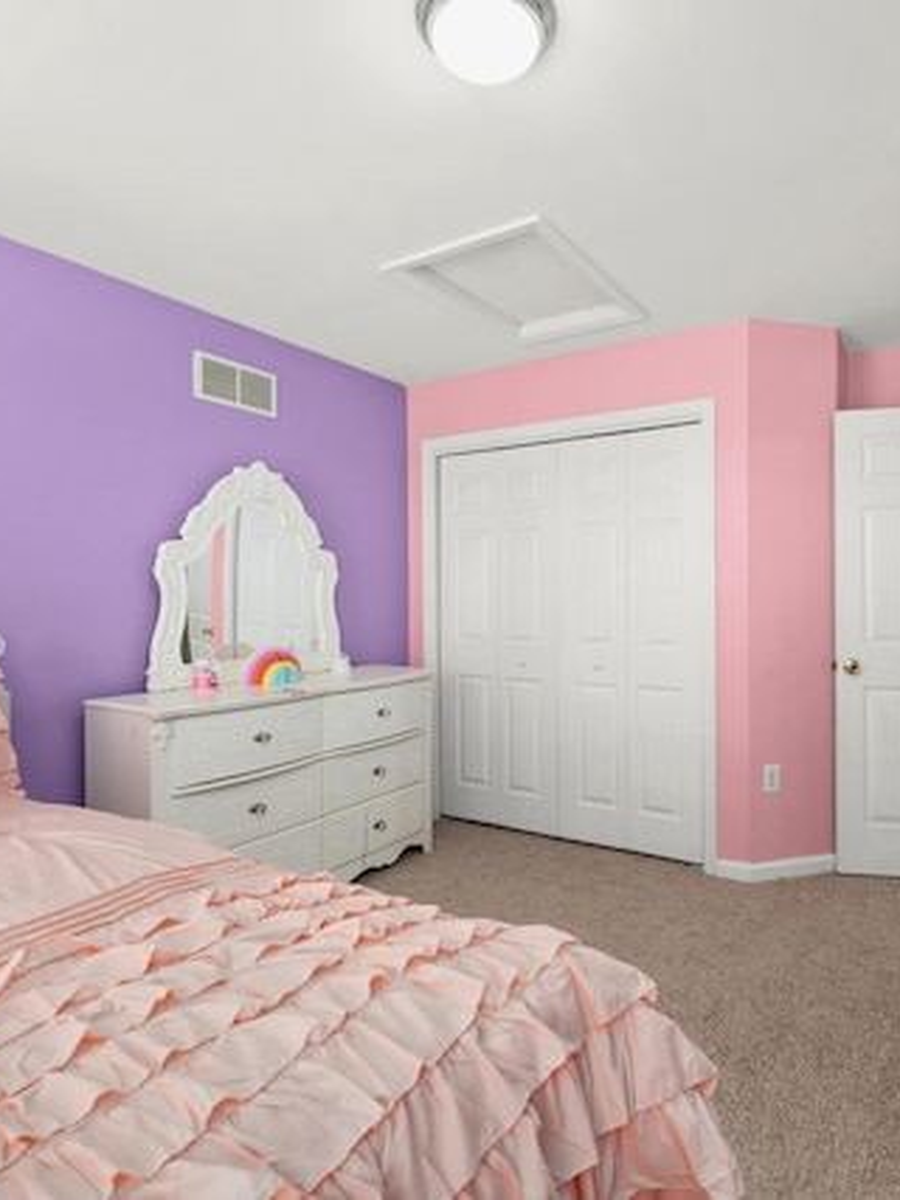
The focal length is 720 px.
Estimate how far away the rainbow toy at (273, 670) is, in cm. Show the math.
Opposite edges: (244, 672), (303, 672)
Physical size ~ 24.2 cm
Apparent size = 303 - 244 = 59 px
Depth = focal length * physical size / apparent size = 720 * 24.2 / 59 = 295.3 cm
